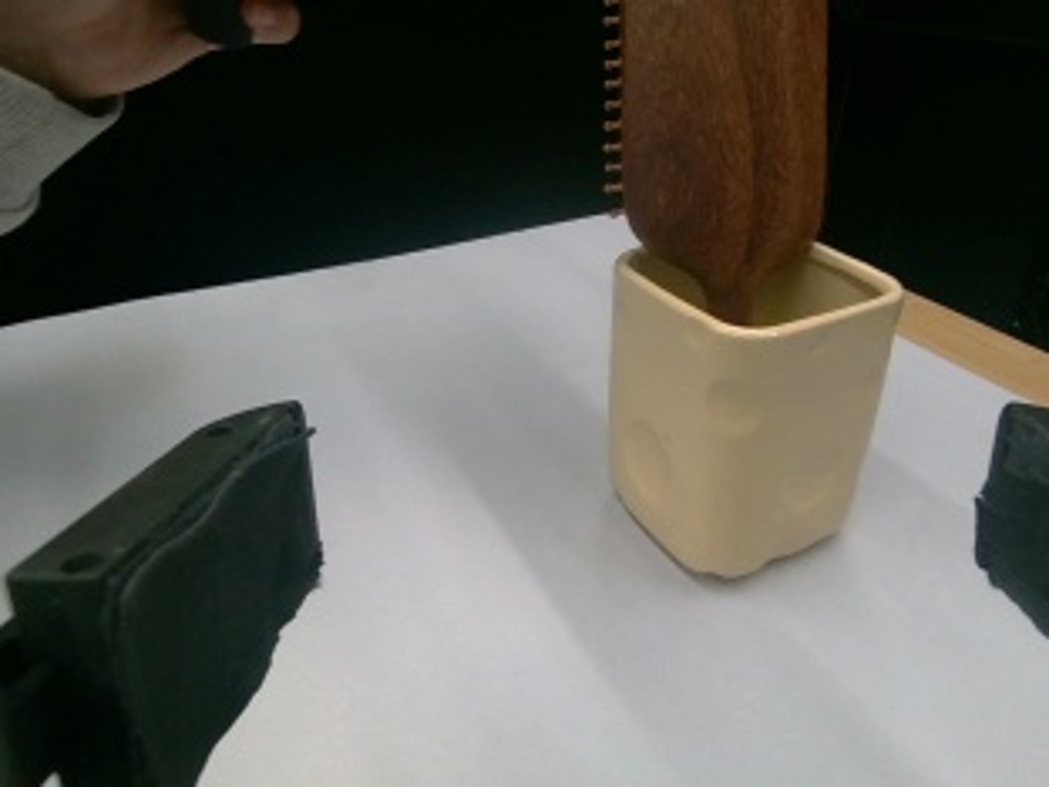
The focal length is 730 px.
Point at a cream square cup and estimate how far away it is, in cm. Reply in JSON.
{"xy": [741, 401], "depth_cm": 23.1}
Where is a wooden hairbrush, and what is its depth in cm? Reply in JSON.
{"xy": [717, 42], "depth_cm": 23.2}
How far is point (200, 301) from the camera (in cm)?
49.2
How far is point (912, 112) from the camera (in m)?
1.352
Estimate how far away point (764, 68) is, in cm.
23.5
